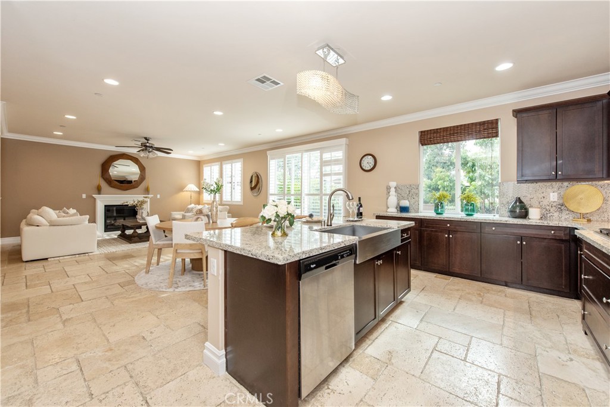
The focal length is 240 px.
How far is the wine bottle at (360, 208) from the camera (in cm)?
338.2
